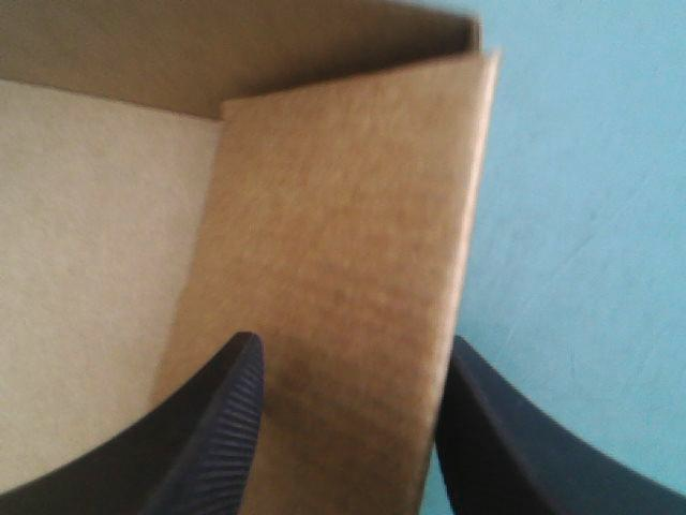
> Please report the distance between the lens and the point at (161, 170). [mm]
roughly 212 mm
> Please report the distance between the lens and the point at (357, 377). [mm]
roughly 113 mm
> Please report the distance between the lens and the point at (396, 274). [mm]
roughly 111 mm
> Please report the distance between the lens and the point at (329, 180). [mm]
roughly 129 mm
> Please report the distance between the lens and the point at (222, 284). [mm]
roughly 170 mm
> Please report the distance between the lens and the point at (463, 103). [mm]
roughly 106 mm
